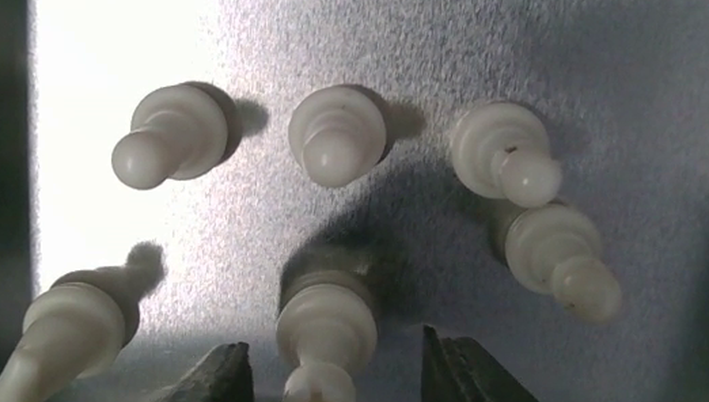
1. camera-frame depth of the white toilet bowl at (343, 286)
not in view
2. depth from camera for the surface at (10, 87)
around 3.9 inches
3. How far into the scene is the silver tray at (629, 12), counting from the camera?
around 3.7 inches
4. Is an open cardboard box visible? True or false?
false
